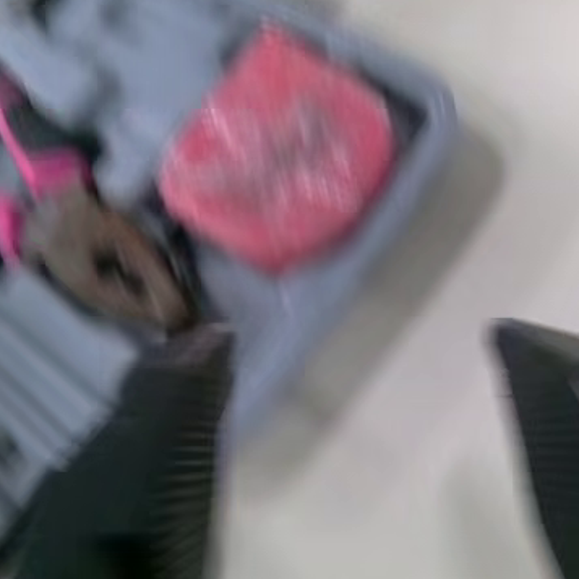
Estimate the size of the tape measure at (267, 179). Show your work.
Physical size ≈ 5.5 cm
Endpoints: (217, 248), (347, 71)
Size in pixels = sqrt((347 - 217)^2 + (248 - 71)^2) = 220 px
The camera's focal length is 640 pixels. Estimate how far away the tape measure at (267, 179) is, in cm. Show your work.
Depth = focal length * physical size / size in pixels = 640 * 5.5 / 220 = 16.0 cm
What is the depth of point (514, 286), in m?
0.15
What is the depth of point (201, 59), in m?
0.18
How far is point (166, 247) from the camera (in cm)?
17.2
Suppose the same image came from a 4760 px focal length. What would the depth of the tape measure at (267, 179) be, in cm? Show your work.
Depth = focal length * physical size / size in pixels = 4760 * 5.5 / 220 = 119.0 cm
